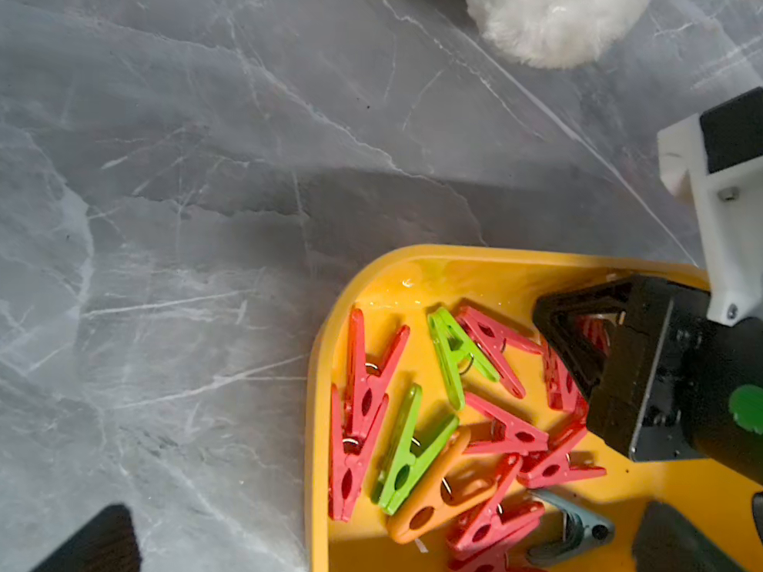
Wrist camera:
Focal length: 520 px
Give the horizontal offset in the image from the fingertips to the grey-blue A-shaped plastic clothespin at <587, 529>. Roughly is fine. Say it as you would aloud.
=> one hundred two millimetres right
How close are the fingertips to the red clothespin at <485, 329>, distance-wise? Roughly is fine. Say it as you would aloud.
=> one hundred ninety-five millimetres
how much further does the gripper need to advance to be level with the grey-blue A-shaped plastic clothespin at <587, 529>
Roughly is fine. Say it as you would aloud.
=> one hundred eighteen millimetres
